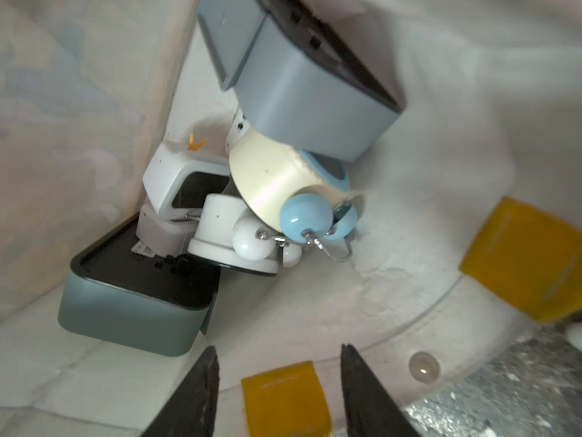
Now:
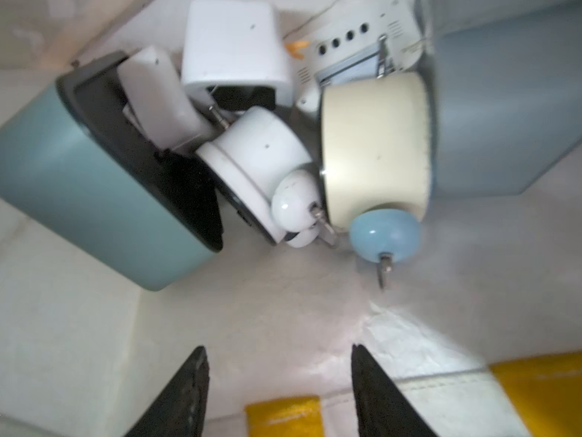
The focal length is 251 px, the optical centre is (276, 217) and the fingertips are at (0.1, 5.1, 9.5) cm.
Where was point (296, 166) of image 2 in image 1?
[239, 216]
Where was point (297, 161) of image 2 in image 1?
[239, 213]
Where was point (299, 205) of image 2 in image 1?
[249, 238]
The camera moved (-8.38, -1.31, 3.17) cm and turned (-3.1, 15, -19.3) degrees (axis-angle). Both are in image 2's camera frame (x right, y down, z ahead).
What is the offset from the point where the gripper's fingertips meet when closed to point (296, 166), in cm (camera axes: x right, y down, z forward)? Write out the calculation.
In image 1: (239, 216)
Lens distortion: small
Without the rotation = (239, 216) rotated by (3.1, -15, 19.3) degrees = (174, 177)
Parallax in x = 174 - 296 = -122 px
Pixels from centre = 174 - 276 = -102 px
Depth = (focal length × move right - pixels from centre × move ahead) / parallax = (251 × (-8.38) - (-102) × 3.17) / (-122) = (-2103.38 - (-323.34)) / (-122) = -1780.04 / (-122) = 14.6 cm
Right of the camera ≈ 1.1 cm
Down from the camera ≈ -2.8 cm
Offset = (right, down, depth) - fingertips = (1.1, -2.8, 14.6) - (0.1, 5.1, 9.5) = (1.0, -7.9, 5.1) cm
Between the fingers? no
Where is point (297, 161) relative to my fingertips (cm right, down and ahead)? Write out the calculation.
In image 1: (239, 213)
Lens distortion: small
Without the rotation = (239, 213) rotated by (3.1, -15, 19.3) degrees = (175, 174)
Parallax in x = 175 - 297 = -122 px
Pixels from centre = 175 - 276 = -101 px
Depth = (focal length × move right - pixels from centre × move ahead) / parallax = (251 × (-8.38) - (-101) × 3.17) / (-122) = (-2103.38 - (-320.17)) / (-122) = -1783.21 / (-122) = 14.6 cm
Right of the camera ≈ 1.2 cm
Down from the camera ≈ -3.1 cm
Offset = (right, down, depth) - fingertips = (1.2, -3.1, 14.6) - (0.1, 5.1, 9.5) = (1.1, -8.2, 5.1) cm
Between the fingers? no
